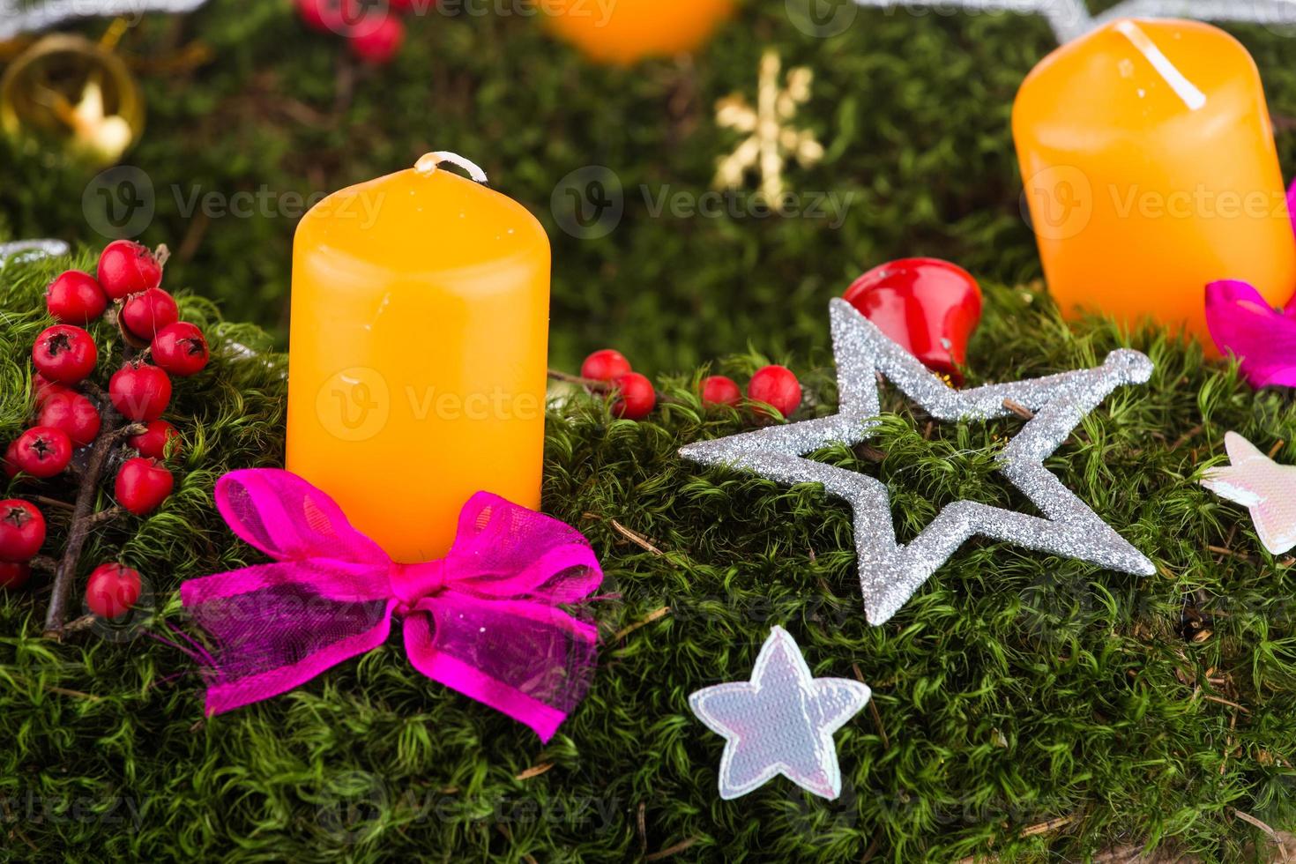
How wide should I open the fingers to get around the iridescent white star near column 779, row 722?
2.3 cm

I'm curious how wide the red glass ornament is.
2.2 cm

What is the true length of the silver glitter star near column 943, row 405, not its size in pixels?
7.7 cm

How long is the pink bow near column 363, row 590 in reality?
6.0 cm

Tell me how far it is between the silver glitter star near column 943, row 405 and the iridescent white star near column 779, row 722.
6.6 cm

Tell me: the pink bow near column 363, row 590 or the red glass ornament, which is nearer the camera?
the pink bow

